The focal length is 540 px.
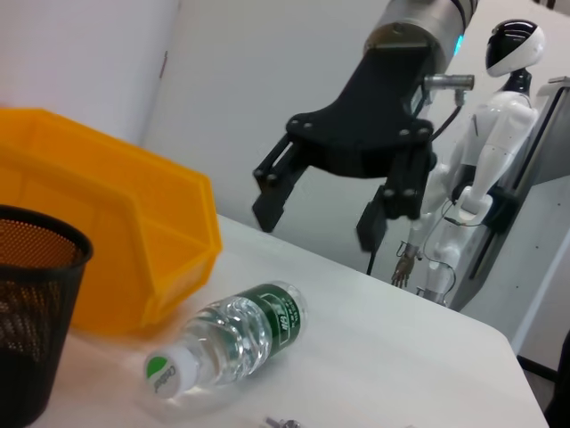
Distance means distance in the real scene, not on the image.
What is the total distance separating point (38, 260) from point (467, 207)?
1.635 m

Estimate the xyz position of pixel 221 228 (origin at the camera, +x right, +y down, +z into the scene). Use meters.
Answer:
(-0.081, 0.017, 0.761)

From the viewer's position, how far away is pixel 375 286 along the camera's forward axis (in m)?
0.756

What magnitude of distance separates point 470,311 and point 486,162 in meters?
0.584

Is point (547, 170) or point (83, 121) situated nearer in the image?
point (83, 121)

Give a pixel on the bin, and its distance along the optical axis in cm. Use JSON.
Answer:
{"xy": [106, 241], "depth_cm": 38.5}

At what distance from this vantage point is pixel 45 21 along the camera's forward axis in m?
0.530

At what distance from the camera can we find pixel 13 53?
0.504 m

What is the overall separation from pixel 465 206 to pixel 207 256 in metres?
1.465

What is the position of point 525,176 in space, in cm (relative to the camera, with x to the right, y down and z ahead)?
(85.6, -13.7, 190.6)

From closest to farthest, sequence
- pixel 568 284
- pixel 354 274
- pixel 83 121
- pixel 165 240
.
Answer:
pixel 165 240 < pixel 83 121 < pixel 354 274 < pixel 568 284

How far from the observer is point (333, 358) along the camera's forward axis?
512 mm

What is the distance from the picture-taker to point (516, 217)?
6.268 feet

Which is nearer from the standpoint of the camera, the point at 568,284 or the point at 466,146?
the point at 466,146

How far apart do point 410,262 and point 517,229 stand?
521 mm

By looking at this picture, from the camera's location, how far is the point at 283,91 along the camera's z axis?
0.811 m

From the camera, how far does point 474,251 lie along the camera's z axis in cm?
198.1

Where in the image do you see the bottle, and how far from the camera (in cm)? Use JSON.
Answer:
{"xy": [226, 343], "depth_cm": 37.8}

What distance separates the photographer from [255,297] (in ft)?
1.422
